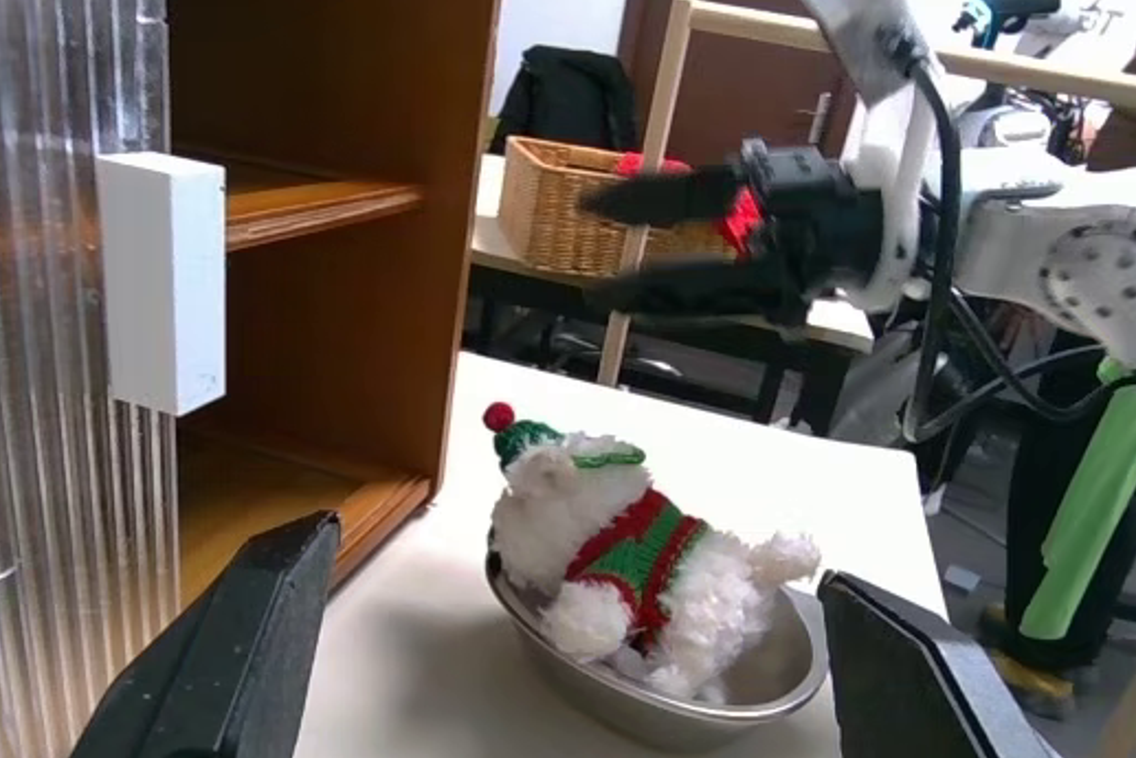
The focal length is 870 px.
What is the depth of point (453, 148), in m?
0.405
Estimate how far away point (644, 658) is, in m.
0.366
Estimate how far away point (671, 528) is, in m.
0.374
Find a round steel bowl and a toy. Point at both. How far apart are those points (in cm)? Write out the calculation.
Round steel bowl: at (781, 673), depth ≈ 37.8 cm
Toy: at (664, 596), depth ≈ 36.1 cm
Gap across the image ≈ 6.5 cm
Depth gap = 37.8 − 36.1 = 1.7 cm
Straight-line distance = √(gap across the image² + depth gap²) = √(6.5² + 1.7²) = 6.7 cm
